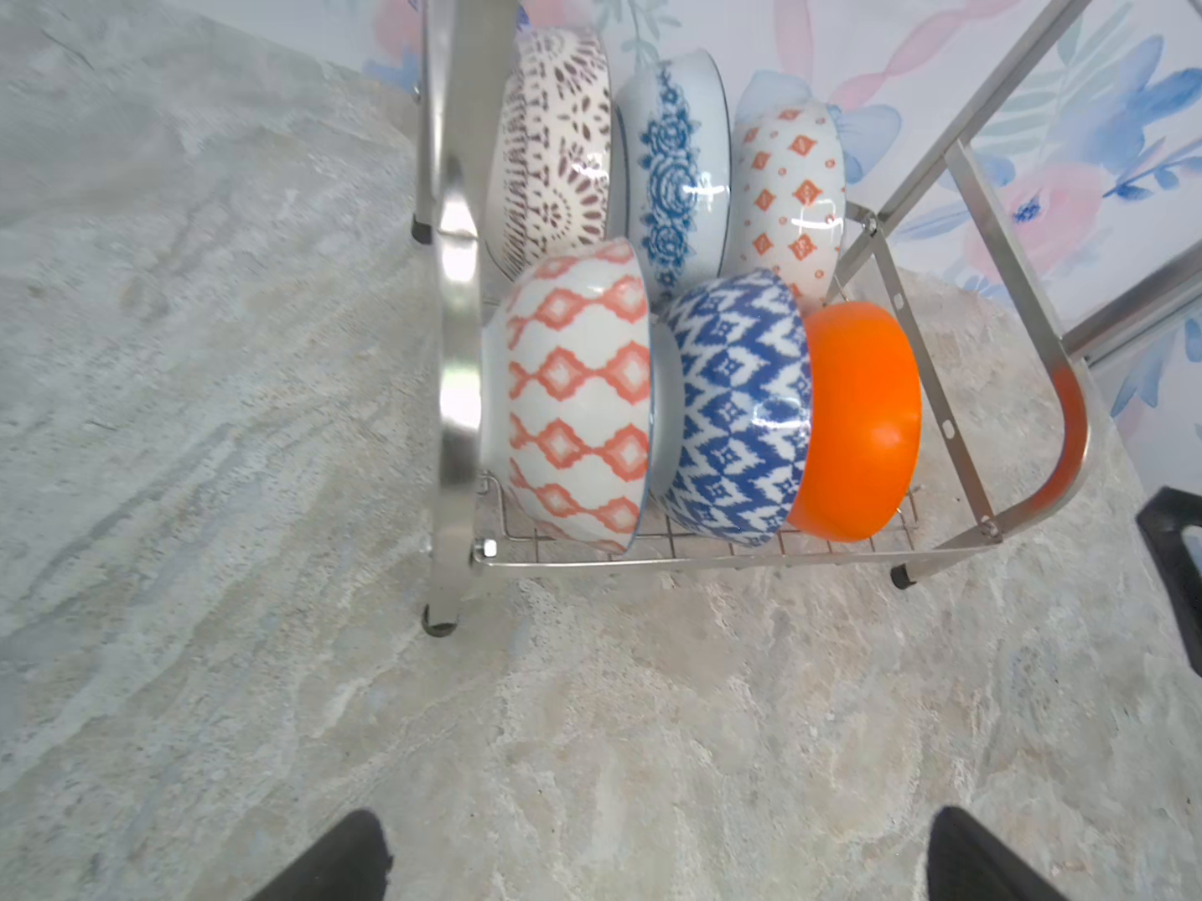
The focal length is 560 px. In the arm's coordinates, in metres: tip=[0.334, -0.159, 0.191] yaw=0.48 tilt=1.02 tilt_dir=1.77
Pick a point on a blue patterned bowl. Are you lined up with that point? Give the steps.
Blue patterned bowl: at (734, 319)
Going straight down, the gripper lands at: (489, 834)
Gap right in the picture ≈ 0.046 m
Gap up in the picture ≈ 0.159 m
Picture right, in the arm's axes = (cos(yaw), sin(yaw)) = (cos(0.48), sin(0.48)) = (0.887, 0.462)
Picture up, in the arm's axes = (-sin(yaw), cos(yaw)) = (-0.462, 0.887)
Move = gap right · picture right + gap up · picture up = 0.046 · (0.887, 0.462) + 0.159 · (-0.462, 0.887) = (-0.033, 0.162) m
Target = tip + move = (0.334, -0.159) + (-0.033, 0.162) = (0.301, 0.003) m
Distance to move = √((-0.033)² + 0.162²) = 0.165 m
Lined up (within 0.02 m)? 0.165 ≥ 0.02, so no
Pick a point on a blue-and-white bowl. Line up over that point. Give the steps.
Blue-and-white bowl: at (673, 134)
Going straight down, the gripper lands at: (489, 834)
Gap right in the picture ≈ 0.022 m
Gap up in the picture ≈ 0.251 m
Picture right, in the arm's axes = (cos(yaw), sin(yaw)) = (cos(0.48), sin(0.48)) = (0.887, 0.462)
Picture up, in the arm's axes = (-sin(yaw), cos(yaw)) = (-0.462, 0.887)
Move = gap right · picture right + gap up · picture up = 0.022 · (0.887, 0.462) + 0.251 · (-0.462, 0.887) = (-0.096, 0.233) m
Target = tip + move = (0.334, -0.159) + (-0.096, 0.233) = (0.238, 0.074) m
Distance to move = √((-0.096)² + 0.233²) = 0.252 m
Already lined up (within 0.02 m)? 0.252 ≥ 0.02, so no
